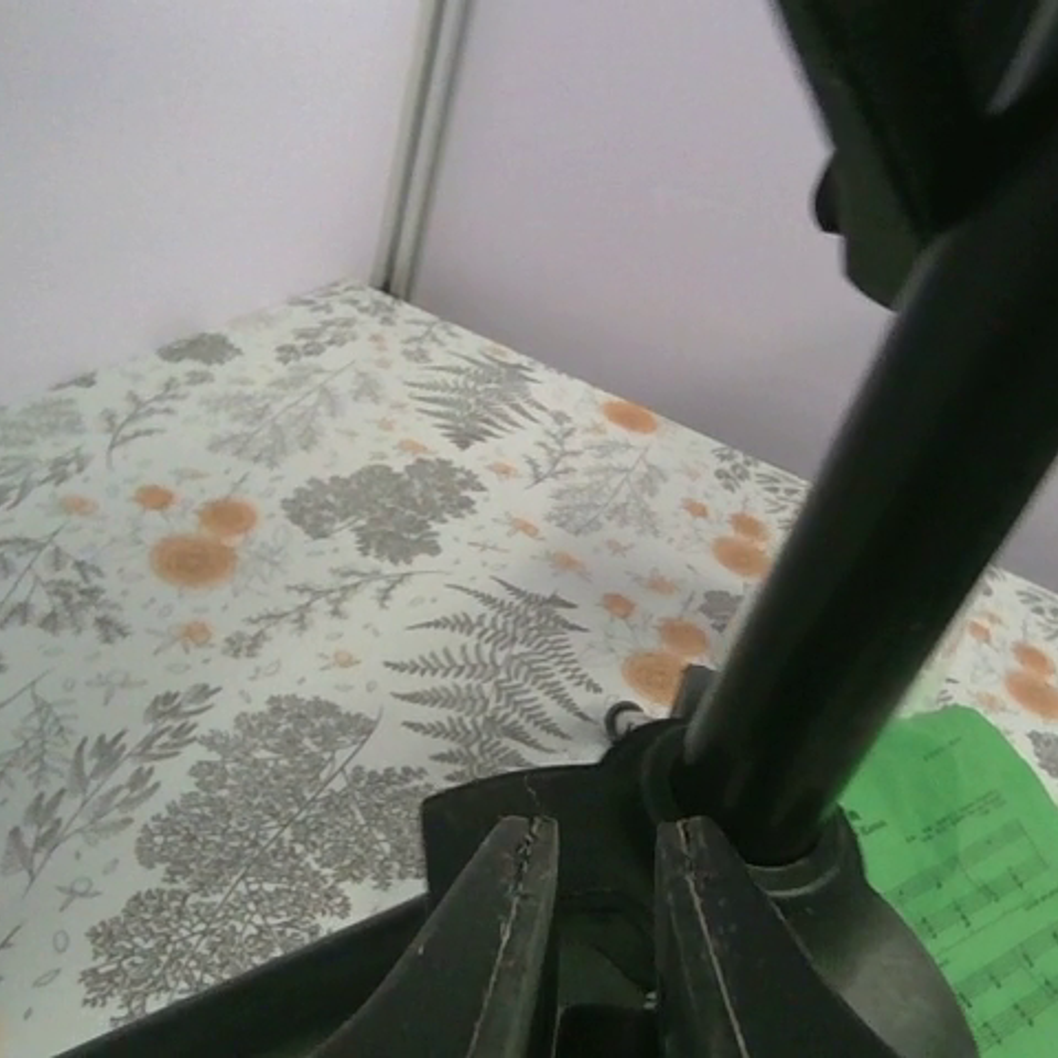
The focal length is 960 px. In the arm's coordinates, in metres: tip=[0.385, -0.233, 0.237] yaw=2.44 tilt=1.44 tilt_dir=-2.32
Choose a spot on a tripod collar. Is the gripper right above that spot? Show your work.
Tripod collar: at (799, 882)
Going straight down, the gripper lands at: (582, 931)
Offset right in the picture: about 0.025 m
Offset up in the picture: about 0.009 m
Picture right, in the arm's axes = (cos(yaw), sin(yaw)) = (cos(2.44), sin(2.44)) = (-0.764, 0.645)
Picture up, in the arm's axes = (-sin(yaw), cos(yaw)) = (-0.645, -0.764)
Move = offset right * picture right + offset up * picture up = 0.025 * (-0.764, 0.645) + 0.009 * (-0.645, -0.764) = (-0.025, 0.009) m
Target = tip + move = (0.385, -0.233) + (-0.025, 0.009) = (0.360, -0.224) m
Distance to move = sqrt((-0.025)^2 + 0.009^2) = 0.027 m
Lined up (within 0.02 m)? 0.027 >= 0.02, so no
